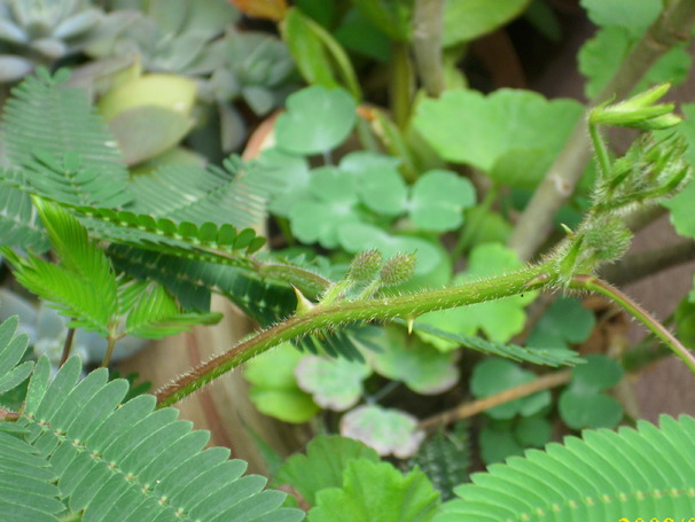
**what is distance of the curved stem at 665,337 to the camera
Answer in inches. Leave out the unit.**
6.4

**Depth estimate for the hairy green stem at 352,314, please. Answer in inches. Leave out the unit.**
6.3

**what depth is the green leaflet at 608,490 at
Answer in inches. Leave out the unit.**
5.9

